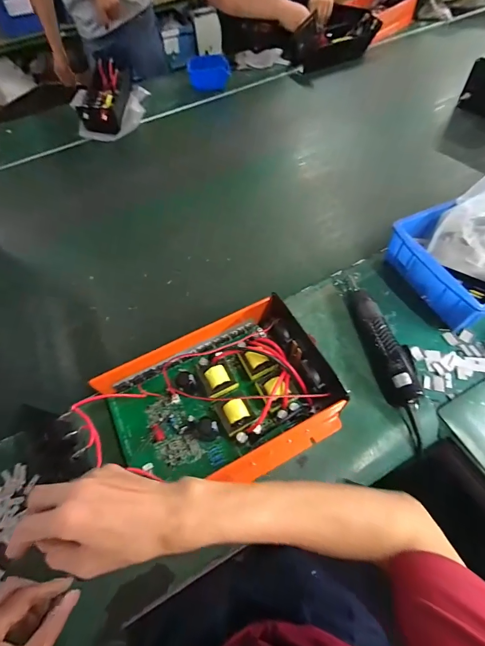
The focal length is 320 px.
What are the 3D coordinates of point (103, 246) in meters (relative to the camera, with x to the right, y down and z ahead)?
(-0.430, -0.235, 0.984)

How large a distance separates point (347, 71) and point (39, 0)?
1.27m

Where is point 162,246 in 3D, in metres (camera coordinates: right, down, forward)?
(-0.284, -0.269, 1.127)

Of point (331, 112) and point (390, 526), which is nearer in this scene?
point (390, 526)

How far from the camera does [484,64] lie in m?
0.79

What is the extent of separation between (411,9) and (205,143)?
2.894 ft

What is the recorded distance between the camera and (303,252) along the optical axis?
1296 millimetres

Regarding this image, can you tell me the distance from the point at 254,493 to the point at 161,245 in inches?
38.51

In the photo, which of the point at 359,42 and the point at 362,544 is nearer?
the point at 362,544

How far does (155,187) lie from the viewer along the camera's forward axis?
104.6 centimetres

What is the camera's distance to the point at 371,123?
110.9 cm

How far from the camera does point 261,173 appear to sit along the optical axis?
118.3 cm

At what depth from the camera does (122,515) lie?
10.08 inches

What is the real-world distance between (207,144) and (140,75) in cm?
59.5

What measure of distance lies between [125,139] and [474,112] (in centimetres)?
96.2

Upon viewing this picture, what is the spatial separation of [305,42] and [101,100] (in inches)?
26.49

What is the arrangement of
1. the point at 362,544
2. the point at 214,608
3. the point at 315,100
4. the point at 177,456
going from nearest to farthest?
the point at 362,544 < the point at 177,456 < the point at 214,608 < the point at 315,100

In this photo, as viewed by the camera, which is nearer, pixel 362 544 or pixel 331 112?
pixel 362 544

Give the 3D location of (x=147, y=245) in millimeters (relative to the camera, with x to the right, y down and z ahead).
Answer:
(-327, -267, 1092)

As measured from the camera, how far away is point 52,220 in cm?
85.3

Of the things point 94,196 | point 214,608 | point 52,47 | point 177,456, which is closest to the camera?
point 177,456

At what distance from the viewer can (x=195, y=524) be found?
0.27 metres

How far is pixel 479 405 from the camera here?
449 mm
